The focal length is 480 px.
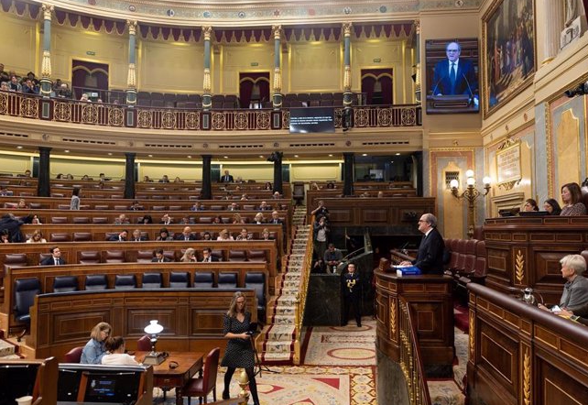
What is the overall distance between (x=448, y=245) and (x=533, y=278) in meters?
5.80

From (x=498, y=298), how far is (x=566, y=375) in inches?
33.4

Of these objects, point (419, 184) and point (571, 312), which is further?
point (419, 184)

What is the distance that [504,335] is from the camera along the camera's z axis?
296cm

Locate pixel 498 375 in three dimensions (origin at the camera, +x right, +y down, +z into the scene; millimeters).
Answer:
(1316, 1110, 3034)

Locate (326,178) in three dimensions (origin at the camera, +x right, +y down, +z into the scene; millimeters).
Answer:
(1339, -995, 19576)

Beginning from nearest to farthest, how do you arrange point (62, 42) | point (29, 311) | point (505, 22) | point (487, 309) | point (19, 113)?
1. point (487, 309)
2. point (29, 311)
3. point (505, 22)
4. point (19, 113)
5. point (62, 42)

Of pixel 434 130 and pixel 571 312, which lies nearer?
pixel 571 312

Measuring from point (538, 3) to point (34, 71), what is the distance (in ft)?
54.5

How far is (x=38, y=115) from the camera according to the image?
14.7m

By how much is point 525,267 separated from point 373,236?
31.5 ft

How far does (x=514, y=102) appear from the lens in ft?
37.1

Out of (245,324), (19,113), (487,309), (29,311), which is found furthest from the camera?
(19,113)

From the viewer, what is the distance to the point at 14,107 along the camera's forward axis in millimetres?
14340

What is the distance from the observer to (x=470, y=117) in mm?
14451

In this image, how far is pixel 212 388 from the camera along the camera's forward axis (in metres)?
5.64

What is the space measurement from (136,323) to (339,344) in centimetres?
361

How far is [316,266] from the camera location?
1107 centimetres

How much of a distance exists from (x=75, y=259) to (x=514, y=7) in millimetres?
11291

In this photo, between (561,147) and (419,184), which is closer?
(561,147)

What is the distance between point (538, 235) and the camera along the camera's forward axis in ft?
15.6

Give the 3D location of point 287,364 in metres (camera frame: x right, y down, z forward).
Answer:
(-0.11, 2.58, 7.57)

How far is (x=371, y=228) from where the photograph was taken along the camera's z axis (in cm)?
1392
